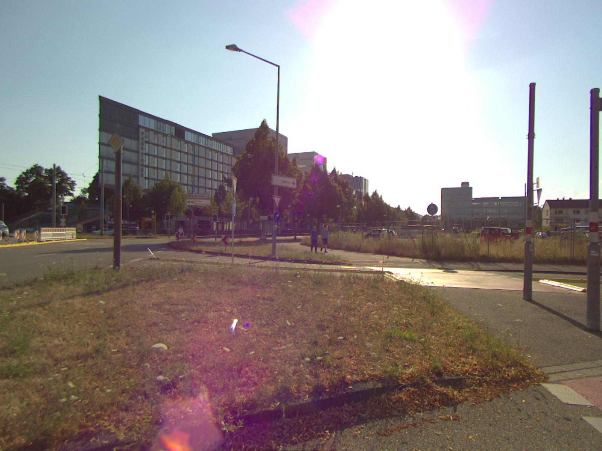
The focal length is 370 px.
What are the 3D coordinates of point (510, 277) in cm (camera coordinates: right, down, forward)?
(619, 149, 1116)

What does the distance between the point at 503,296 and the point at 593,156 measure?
131 inches

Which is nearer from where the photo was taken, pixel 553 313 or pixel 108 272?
pixel 553 313

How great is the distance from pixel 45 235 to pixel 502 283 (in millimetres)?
32027

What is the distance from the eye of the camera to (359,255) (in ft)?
63.1

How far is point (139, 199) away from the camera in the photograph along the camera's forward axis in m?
70.5

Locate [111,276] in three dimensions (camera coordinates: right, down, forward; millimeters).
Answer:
(-4306, 1120, 8237)

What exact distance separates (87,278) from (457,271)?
11.0m

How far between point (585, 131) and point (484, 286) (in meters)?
4.30

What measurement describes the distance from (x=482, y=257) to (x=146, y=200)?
238 ft

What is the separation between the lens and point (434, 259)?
1738cm

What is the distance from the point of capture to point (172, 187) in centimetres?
6685

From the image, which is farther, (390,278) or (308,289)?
(390,278)

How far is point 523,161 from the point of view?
8.37 metres

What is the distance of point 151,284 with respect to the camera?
745cm

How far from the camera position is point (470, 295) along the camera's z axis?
315 inches

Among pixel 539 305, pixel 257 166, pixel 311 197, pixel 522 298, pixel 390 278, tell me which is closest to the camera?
pixel 539 305

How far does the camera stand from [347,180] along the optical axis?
75105 millimetres

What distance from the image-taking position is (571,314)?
647 centimetres

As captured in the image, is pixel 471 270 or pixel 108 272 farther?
pixel 471 270

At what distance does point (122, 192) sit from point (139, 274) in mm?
69977

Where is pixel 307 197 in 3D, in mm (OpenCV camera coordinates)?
(884, -4180, 57297)

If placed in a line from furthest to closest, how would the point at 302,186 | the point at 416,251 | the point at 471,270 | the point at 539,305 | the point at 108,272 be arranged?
1. the point at 302,186
2. the point at 416,251
3. the point at 471,270
4. the point at 108,272
5. the point at 539,305
